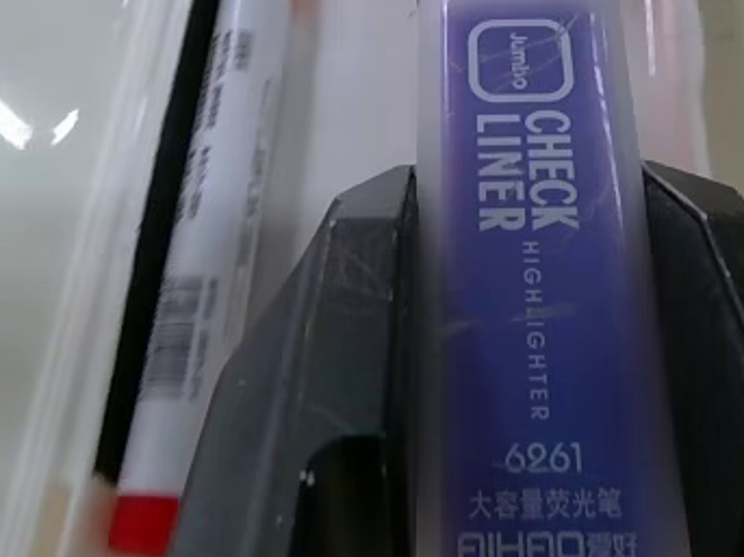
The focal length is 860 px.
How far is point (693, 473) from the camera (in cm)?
7.2
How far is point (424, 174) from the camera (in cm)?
8.9
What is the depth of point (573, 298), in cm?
8.0
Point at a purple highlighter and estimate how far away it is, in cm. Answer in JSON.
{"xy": [549, 506], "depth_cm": 7.2}
